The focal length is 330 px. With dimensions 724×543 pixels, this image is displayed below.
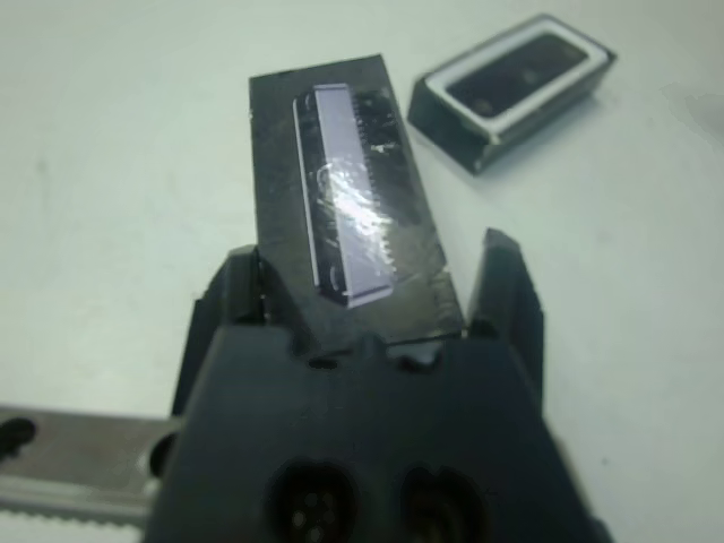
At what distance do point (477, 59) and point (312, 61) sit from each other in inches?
3.28

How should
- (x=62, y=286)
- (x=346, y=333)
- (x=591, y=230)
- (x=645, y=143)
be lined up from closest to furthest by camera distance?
(x=346, y=333) < (x=62, y=286) < (x=591, y=230) < (x=645, y=143)

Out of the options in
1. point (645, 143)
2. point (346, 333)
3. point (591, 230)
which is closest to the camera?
point (346, 333)

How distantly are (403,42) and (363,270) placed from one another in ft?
0.537

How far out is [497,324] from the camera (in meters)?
0.068

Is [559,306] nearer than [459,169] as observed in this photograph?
Yes

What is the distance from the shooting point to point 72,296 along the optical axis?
0.115m

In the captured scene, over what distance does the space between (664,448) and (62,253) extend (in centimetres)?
21.7

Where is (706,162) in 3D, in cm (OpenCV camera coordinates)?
(18.4, -5.6, 16.1)

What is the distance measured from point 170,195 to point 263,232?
0.061 m

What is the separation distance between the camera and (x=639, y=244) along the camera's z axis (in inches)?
5.43

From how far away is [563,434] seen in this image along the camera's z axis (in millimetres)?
105

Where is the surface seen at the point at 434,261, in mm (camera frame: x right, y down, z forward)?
(26, -3, 94)

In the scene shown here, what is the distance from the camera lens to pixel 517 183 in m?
0.149

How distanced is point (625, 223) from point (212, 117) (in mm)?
190

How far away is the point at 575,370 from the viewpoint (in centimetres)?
11.4

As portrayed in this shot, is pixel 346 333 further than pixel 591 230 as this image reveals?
No

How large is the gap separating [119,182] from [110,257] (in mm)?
35

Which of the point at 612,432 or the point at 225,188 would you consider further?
the point at 225,188

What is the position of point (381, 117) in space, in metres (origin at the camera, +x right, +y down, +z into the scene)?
(0.014, -0.054, 0.116)

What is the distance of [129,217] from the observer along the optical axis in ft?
0.426

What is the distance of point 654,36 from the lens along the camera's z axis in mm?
211

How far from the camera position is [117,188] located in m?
0.136
